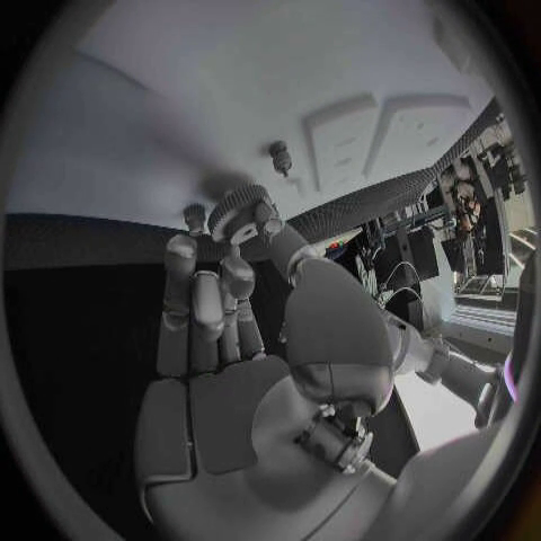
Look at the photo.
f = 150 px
**Question:** Would the small grey toothed gear near [238, 209] be farther from the viewpoint than point [387, 188]? Write 1 for yes and 0 for no.
**Answer:** 0

**Question:** What depth does the camera see point [309, 158] at? In centimetres, please.
**Answer:** 11.8

**Question:** Is point [193, 231] farther from the camera than point [307, 112], or is it the other way around?
**Answer:** point [193, 231]

**Question:** Let me know the depth of point [225, 117]. In centimetres, please.
**Answer:** 6.5

